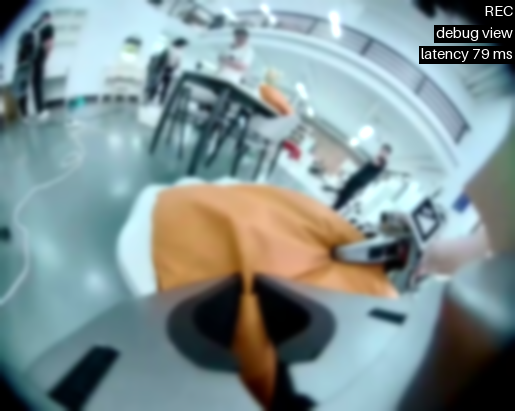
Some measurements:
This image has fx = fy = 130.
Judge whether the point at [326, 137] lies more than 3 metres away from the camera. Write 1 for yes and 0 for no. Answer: 1
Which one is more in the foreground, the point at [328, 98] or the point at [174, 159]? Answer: Looking at the point at [328, 98] and the point at [174, 159], the camera sits closer to the point at [174, 159].
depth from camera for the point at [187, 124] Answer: The distance from the camera to the point at [187, 124] is 2.05 metres.
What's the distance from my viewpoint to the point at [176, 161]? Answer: The point at [176, 161] is at a depth of 1.06 metres.
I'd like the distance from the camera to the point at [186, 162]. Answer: Looking through the camera, the point at [186, 162] is about 1.13 metres away.
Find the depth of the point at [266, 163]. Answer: In this image, the depth of the point at [266, 163] is roughly 2.30 metres.
